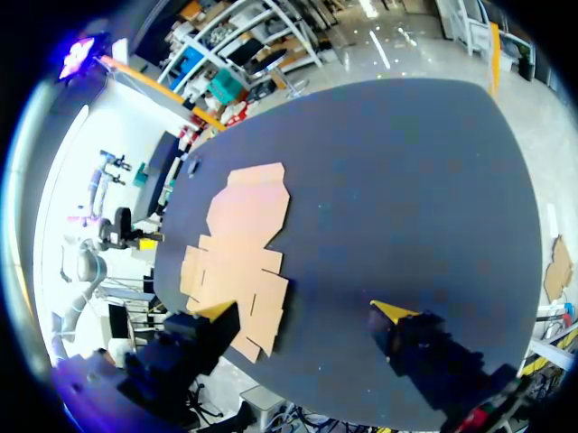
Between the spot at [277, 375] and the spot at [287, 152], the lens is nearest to the spot at [277, 375].
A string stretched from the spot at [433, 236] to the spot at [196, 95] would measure 140.5 inches.
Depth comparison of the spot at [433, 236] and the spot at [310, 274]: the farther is the spot at [310, 274].
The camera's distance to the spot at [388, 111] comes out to 11.2 inches.
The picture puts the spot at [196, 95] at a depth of 85.0 inches.
